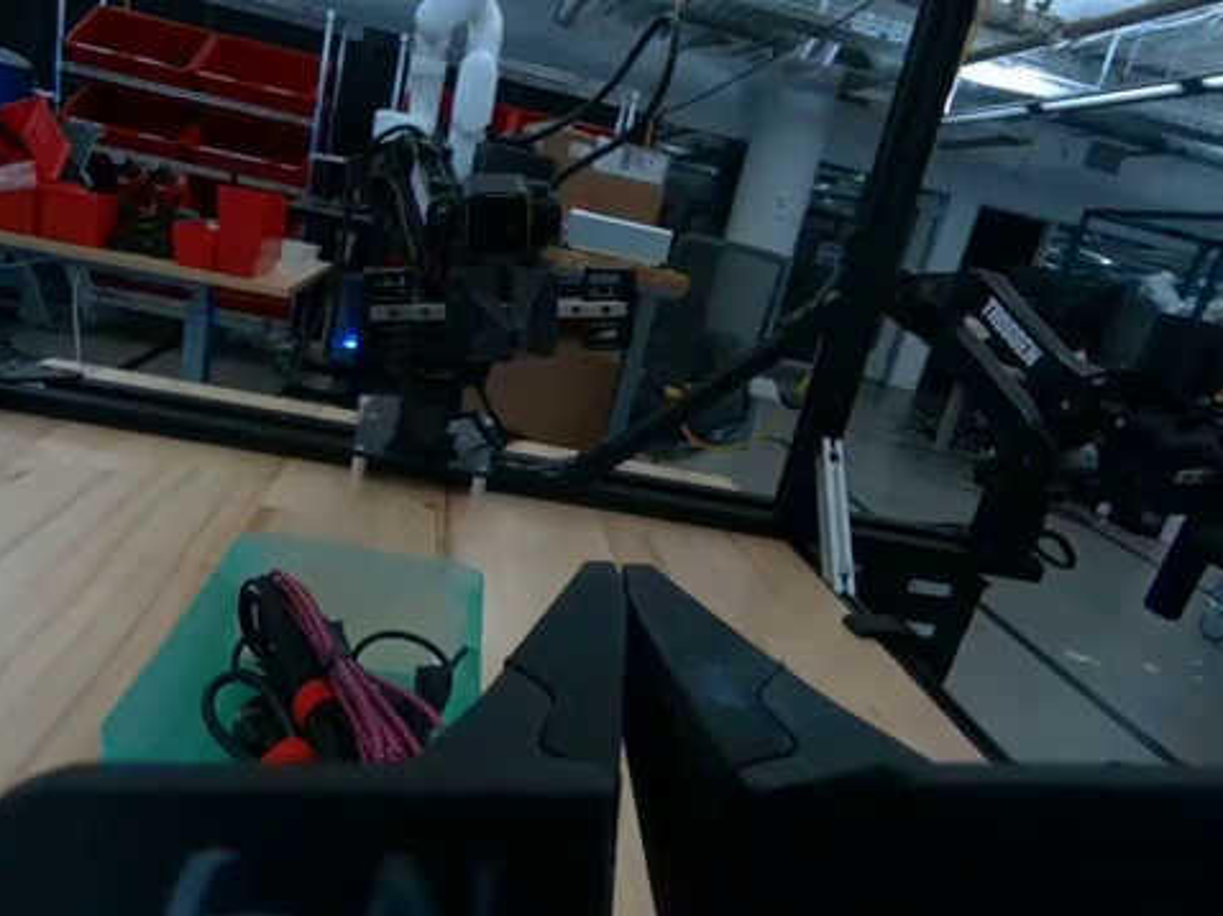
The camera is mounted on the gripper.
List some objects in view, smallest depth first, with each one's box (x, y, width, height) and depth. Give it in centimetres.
1. pink cable bundle: [271, 571, 169, 191], 31.2 cm
2. translucent green plastic bin: [102, 535, 382, 227], 36.2 cm
3. black cable bundle: [230, 573, 128, 189], 36.8 cm
4. red plastic bin: [41, 184, 77, 64], 213.8 cm
5. red plastic bin: [171, 217, 46, 54], 214.7 cm
6. red plastic bin: [215, 184, 72, 92], 217.2 cm
7. cardboard box: [537, 130, 133, 95], 273.9 cm
8. red plastic bin: [64, 5, 148, 85], 356.6 cm
9. red plastic bin: [64, 87, 128, 74], 362.0 cm
10. red plastic bin: [192, 36, 130, 79], 365.8 cm
11. red plastic bin: [187, 118, 123, 69], 375.7 cm

